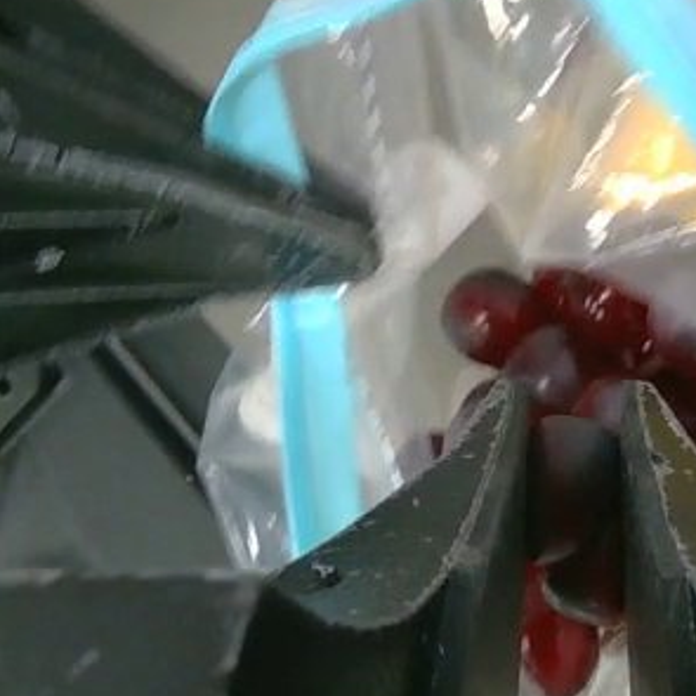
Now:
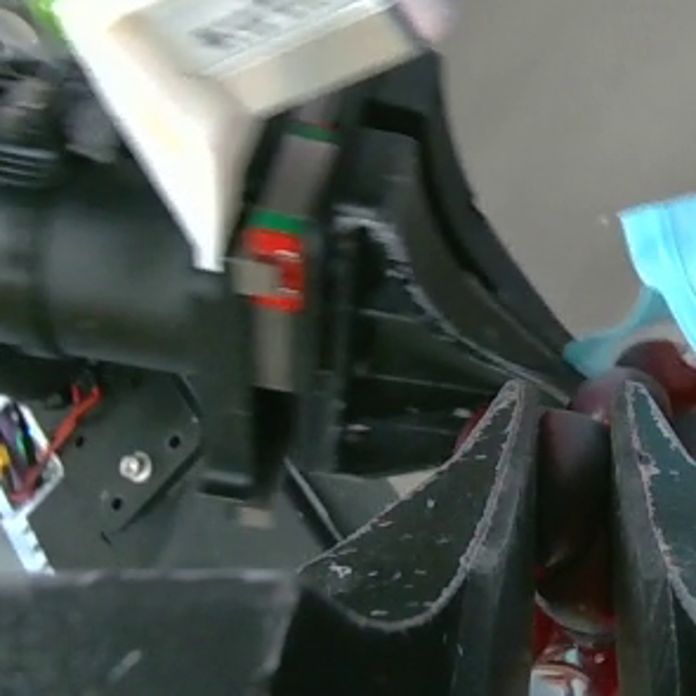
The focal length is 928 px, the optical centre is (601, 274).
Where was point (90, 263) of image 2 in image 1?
out of view
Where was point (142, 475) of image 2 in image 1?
out of view
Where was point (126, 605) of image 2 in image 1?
on the gripper
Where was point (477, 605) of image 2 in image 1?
on the gripper
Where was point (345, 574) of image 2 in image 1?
on the gripper
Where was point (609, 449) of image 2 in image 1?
on the gripper
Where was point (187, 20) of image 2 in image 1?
out of view
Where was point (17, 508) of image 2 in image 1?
out of view
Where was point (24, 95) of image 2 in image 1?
out of view
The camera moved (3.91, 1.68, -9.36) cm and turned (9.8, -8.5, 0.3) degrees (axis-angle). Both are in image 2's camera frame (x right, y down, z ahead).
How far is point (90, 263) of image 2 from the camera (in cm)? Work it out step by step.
Same point in image 1: out of view, so can't triangulate
Estimated depth ≈ 17.6 cm
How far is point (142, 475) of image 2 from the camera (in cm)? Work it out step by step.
Same point in image 1: out of view, so can't triangulate
Estimated depth ≈ 42.0 cm
